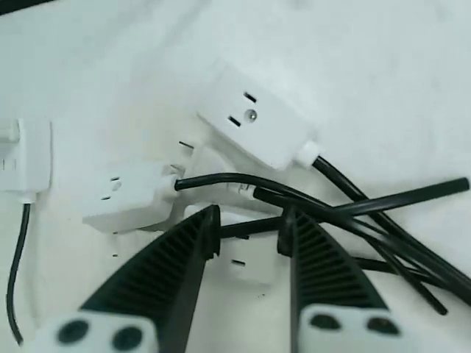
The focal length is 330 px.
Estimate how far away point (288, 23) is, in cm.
14.9
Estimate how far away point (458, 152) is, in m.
0.124
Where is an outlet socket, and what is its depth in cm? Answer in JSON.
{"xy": [255, 124], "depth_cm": 13.6}
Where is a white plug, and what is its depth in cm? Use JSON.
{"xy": [247, 266], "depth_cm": 14.1}
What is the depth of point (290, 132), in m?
0.131
